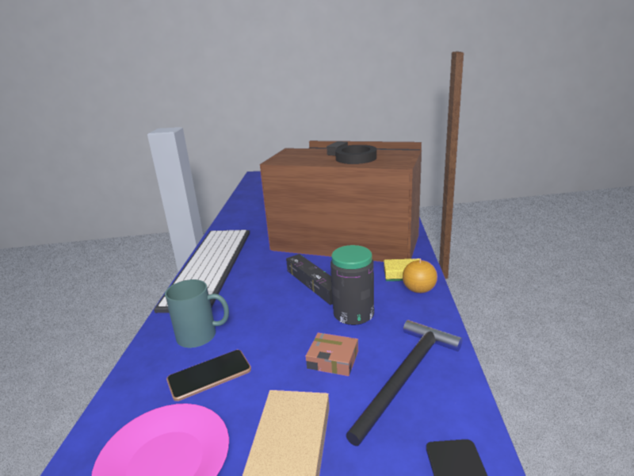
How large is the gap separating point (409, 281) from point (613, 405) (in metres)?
1.078

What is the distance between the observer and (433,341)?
841 mm

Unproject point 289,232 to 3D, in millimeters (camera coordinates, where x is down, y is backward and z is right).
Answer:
(-17, -1230, -76)

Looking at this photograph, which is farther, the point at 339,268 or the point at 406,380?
the point at 339,268

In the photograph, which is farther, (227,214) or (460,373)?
(227,214)

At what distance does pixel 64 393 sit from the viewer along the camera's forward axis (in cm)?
174.7

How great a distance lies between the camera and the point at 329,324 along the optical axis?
3.081 feet

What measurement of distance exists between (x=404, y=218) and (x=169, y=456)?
2.382 feet

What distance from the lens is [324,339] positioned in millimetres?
845

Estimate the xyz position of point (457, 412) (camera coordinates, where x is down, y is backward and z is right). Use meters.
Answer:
(0.278, -0.704, 0.224)

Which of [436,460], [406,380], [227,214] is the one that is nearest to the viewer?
[436,460]

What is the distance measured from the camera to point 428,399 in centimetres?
73.3

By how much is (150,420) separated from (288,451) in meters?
0.244

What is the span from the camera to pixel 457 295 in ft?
7.196

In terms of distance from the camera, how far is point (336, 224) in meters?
1.172

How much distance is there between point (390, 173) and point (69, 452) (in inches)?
32.84

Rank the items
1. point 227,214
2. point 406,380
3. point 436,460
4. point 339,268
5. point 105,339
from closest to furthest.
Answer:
1. point 436,460
2. point 406,380
3. point 339,268
4. point 227,214
5. point 105,339

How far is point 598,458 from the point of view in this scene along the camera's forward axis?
1342 millimetres

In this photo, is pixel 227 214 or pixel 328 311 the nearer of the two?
pixel 328 311

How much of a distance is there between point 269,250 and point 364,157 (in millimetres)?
387

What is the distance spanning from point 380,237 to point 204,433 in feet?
2.121

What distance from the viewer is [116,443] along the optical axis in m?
0.671

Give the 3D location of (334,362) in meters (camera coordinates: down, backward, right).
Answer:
(0.222, -0.789, 0.032)
